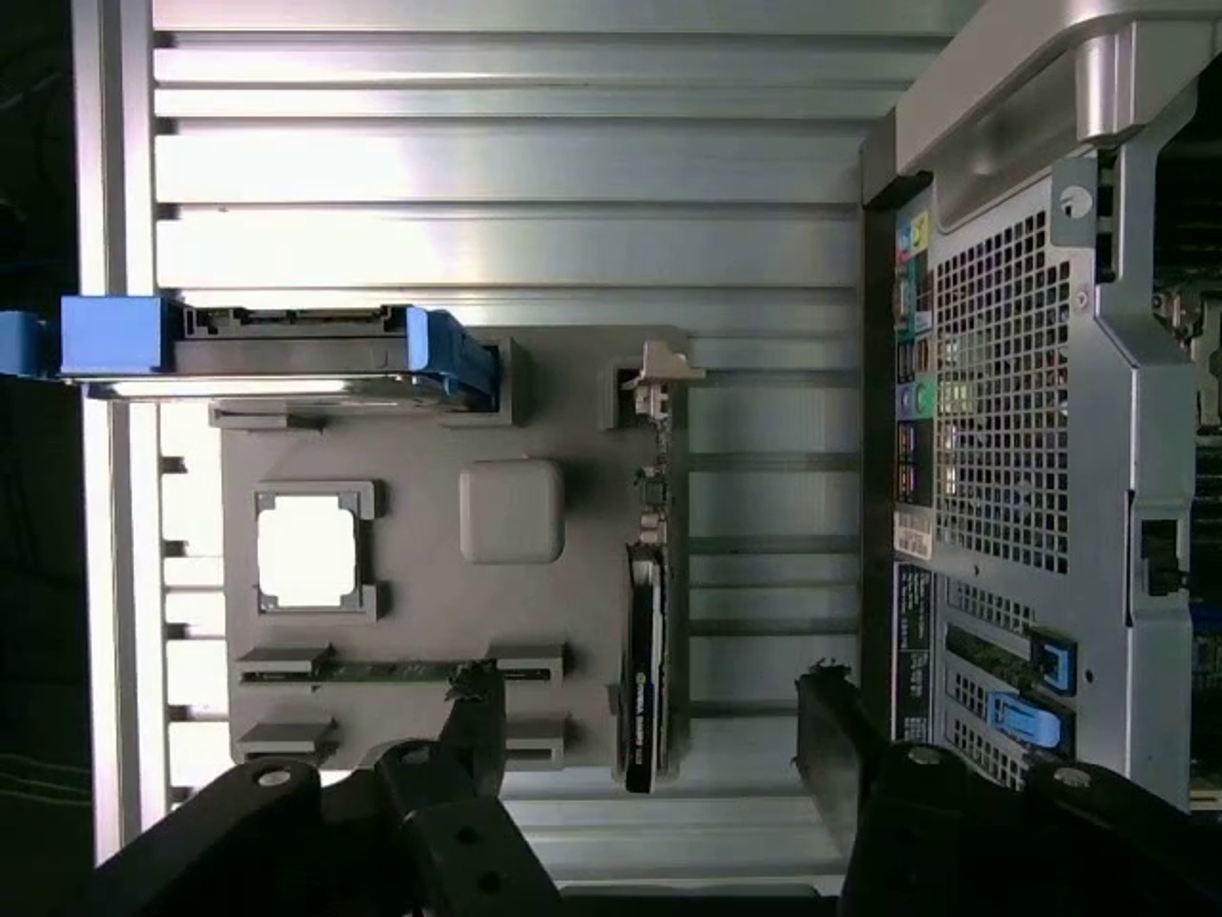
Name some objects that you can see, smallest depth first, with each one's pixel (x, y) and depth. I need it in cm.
1. silver computer case: [1062, 455]; 22.3 cm
2. green RAM module: [327, 671]; 33.6 cm
3. gray motherboard mockup: [373, 554]; 35.2 cm

